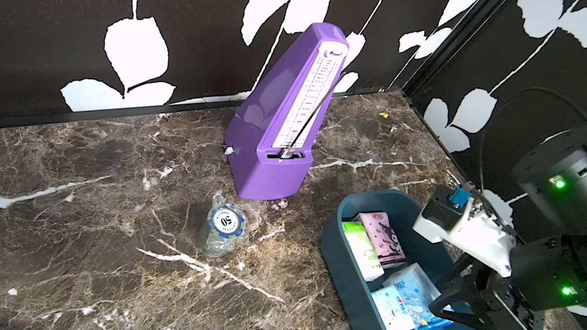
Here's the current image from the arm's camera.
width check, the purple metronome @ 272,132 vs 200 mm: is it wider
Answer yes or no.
no
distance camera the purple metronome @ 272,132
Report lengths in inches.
14.2
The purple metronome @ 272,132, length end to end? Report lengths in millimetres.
197
